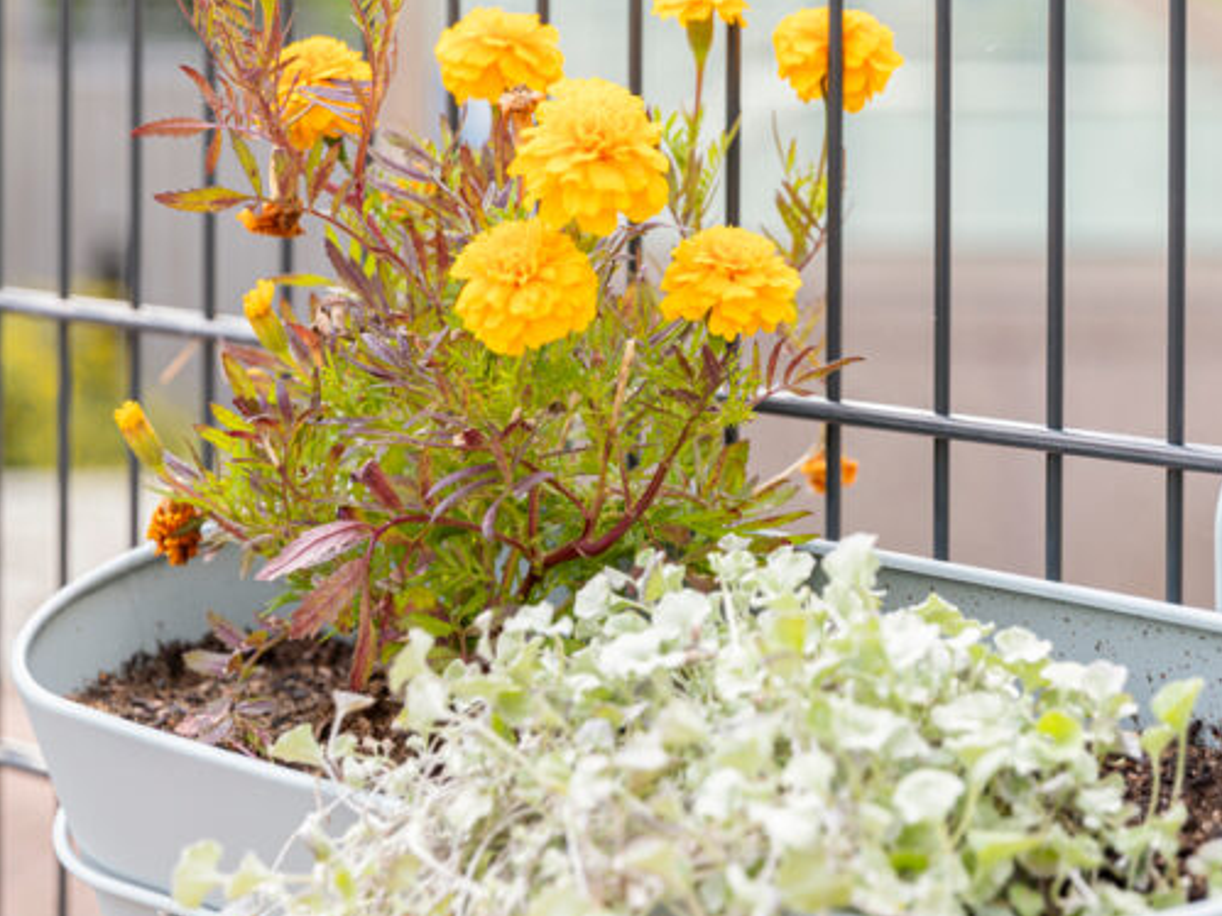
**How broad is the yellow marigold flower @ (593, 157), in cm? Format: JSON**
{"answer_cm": 4.4}

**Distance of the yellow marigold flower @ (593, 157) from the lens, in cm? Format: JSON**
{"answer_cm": 80.8}

